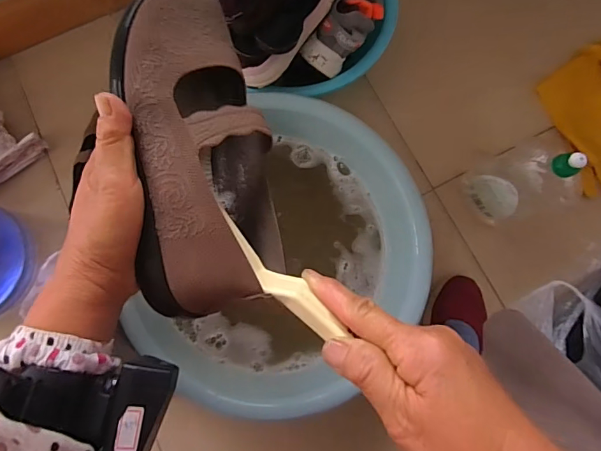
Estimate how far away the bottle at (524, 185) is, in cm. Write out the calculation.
Edges: (465, 194), (587, 158)
True span ~ 19.4 cm
Apparent span = sqrt((587 - 465)**2 + (194 - 158)**2) = 127 px
Focal length ~ 430 px
Depth = focal length * true span / apparent span = 430 * 19.4 / 127 = 65.7 cm
